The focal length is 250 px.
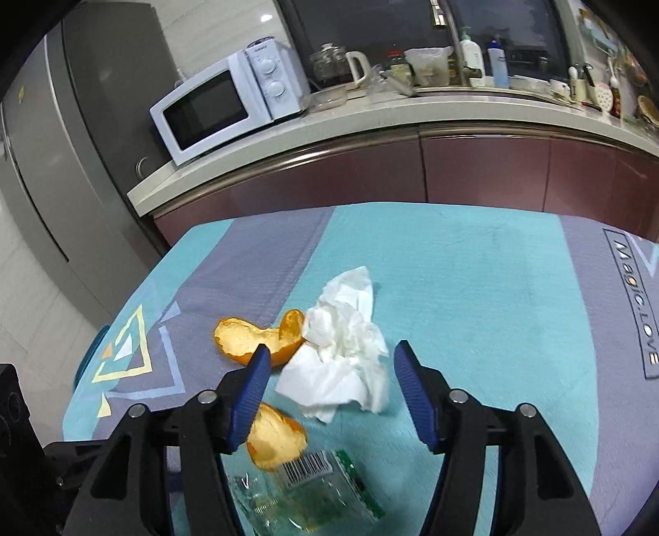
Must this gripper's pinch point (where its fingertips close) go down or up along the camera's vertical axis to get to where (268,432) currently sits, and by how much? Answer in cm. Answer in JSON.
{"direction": "down", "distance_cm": 4.6}

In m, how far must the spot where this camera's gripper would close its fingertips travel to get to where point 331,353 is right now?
0.006

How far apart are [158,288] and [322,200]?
0.368 m

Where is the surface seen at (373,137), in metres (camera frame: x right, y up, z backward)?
(0.081, 0.282, -0.419)

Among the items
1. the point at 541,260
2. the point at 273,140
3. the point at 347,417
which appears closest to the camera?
the point at 347,417

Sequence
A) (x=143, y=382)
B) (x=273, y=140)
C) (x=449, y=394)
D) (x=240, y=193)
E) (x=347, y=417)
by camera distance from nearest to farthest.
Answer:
(x=449, y=394) → (x=347, y=417) → (x=143, y=382) → (x=273, y=140) → (x=240, y=193)

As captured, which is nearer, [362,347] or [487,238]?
[362,347]

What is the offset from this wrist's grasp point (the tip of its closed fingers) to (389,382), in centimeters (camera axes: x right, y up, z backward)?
(3.4, -2.2, -1.2)

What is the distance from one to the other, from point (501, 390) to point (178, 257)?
1.387ft

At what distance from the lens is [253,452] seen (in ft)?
0.360

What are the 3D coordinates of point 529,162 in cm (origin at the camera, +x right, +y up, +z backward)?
(44.0, 27.5, -38.2)

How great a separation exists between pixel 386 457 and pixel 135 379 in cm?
25.0

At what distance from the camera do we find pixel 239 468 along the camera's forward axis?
0.398ft

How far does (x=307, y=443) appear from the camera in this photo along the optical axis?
0.416 feet

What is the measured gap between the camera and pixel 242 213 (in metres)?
0.556

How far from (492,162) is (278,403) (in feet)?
1.858

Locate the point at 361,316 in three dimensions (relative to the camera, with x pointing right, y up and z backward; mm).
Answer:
(18, -18, -148)

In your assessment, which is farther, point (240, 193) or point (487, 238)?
point (240, 193)

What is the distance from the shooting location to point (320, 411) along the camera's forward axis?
0.129 meters

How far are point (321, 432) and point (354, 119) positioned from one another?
18.71 inches

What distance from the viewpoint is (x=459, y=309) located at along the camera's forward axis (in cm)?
16.0

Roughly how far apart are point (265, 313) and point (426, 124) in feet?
1.465

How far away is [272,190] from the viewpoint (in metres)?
0.512

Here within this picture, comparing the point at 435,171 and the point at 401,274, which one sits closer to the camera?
the point at 401,274

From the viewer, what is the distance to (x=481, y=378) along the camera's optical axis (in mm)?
124

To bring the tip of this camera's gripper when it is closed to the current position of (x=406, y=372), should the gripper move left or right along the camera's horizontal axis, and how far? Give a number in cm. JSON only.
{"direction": "right", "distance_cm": 3.0}

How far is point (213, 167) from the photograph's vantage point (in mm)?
470
